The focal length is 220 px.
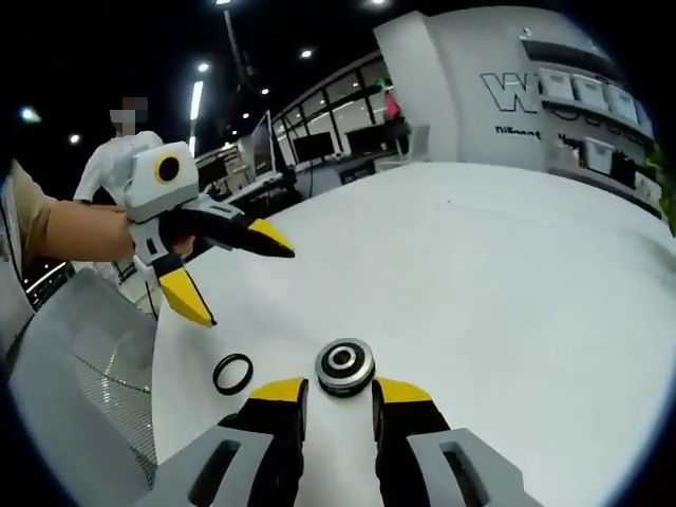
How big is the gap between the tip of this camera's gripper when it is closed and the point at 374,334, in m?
0.06

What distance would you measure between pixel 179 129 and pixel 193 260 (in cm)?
376.1

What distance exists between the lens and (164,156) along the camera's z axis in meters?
0.13

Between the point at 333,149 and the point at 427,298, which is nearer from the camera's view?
the point at 427,298

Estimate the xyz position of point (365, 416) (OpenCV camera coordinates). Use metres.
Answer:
(0.017, 0.096, 0.122)

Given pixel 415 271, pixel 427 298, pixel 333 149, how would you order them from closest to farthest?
pixel 427 298 → pixel 415 271 → pixel 333 149

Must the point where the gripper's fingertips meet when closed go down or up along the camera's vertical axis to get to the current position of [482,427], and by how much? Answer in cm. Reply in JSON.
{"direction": "down", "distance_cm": 3.5}

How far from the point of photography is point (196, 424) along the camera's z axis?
127 mm

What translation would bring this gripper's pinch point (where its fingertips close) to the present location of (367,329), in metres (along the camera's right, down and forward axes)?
(0.019, -0.008, 0.065)

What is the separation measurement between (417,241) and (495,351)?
0.649 feet

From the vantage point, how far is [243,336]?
0.22 meters

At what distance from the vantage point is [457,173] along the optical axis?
2.070 ft

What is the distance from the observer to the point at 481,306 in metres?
0.17

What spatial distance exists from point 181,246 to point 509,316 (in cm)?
33.7

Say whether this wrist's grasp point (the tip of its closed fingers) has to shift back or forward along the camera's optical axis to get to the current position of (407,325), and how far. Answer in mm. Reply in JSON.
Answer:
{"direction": "forward", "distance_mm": 56}

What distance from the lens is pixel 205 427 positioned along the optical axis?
0.409 feet

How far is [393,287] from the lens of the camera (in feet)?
0.76

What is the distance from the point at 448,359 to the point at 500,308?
74mm

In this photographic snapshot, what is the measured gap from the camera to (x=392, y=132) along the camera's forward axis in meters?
1.91

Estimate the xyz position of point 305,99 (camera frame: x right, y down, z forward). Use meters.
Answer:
(-0.659, -3.201, 3.315)

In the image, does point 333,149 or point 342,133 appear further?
point 342,133

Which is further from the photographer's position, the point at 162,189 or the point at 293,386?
the point at 162,189

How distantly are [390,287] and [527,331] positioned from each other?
147 millimetres

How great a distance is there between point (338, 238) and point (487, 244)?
236mm

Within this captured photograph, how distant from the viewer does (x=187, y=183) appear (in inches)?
6.46

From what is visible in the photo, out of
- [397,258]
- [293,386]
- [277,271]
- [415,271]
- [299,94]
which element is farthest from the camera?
[299,94]

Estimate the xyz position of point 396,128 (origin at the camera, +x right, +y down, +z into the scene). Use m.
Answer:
(0.560, -1.399, 1.863)
